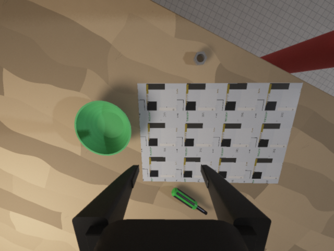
[request] In the actual world, point (207, 54) is how far from the bowl near (102, 128), in centimeters? No need to be exact.
[reply] 24 cm
[request] For this photo, is the bowl near (102, 128) or the nut near (203, 56) closer to the camera?
[reply] The nut
[request] Give me the depth of the screwdriver near (187, 199). Report lengths in centimeters. No need to be exact.
[reply] 29 cm
